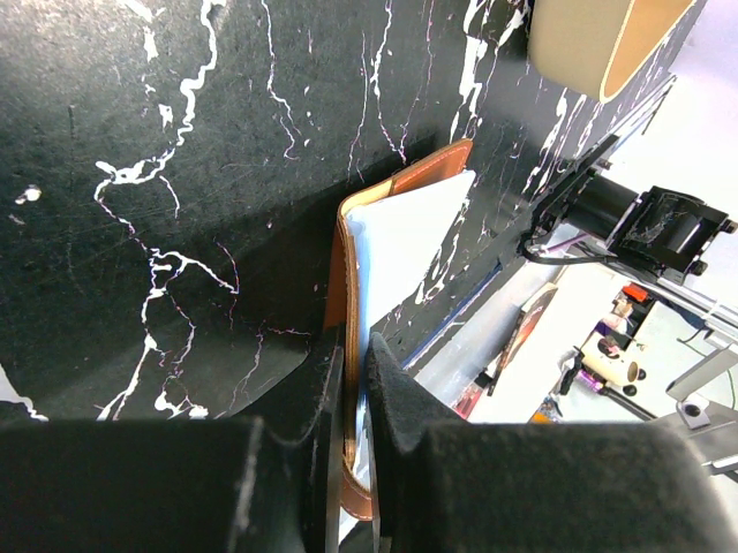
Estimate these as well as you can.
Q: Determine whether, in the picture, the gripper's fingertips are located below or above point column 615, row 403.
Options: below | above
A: above
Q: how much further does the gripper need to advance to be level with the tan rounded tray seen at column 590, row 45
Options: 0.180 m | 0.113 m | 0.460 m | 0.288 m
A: 0.113 m
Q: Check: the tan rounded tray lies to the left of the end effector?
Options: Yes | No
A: No
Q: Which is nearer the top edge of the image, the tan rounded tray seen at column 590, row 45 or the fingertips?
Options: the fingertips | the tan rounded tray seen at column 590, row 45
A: the tan rounded tray seen at column 590, row 45
